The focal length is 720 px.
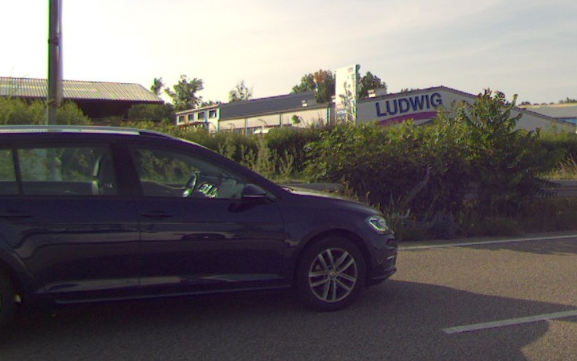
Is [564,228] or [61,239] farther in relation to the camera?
[564,228]

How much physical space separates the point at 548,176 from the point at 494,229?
156 cm

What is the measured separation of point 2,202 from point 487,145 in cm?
816

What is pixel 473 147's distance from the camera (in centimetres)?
1159

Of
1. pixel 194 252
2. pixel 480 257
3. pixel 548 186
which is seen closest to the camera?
pixel 194 252

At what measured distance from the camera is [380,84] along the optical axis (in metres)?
65.0

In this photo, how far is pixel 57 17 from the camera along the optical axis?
9.27 meters

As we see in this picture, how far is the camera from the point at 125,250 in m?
5.66

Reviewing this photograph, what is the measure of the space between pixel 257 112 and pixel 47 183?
6808 cm

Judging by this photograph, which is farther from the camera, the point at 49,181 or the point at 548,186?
the point at 548,186

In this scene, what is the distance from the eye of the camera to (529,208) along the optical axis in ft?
38.0

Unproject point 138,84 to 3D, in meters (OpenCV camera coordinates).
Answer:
(-13.12, -8.44, 68.92)

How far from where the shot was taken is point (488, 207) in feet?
36.8

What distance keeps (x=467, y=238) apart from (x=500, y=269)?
1.95 metres

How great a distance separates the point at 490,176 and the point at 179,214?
268 inches

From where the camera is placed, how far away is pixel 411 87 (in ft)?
192

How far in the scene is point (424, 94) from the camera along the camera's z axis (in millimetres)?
59105

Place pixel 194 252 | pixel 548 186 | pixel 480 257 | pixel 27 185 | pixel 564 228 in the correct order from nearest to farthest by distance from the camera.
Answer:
pixel 27 185 < pixel 194 252 < pixel 480 257 < pixel 564 228 < pixel 548 186

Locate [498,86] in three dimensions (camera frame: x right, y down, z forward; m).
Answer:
(3.48, -1.50, 11.48)

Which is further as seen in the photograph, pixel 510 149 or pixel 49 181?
pixel 510 149

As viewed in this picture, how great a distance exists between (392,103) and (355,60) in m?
13.9

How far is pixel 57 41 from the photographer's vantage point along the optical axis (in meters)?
9.92

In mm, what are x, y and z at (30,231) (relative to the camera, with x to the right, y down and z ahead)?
(-1689, 320, 5329)
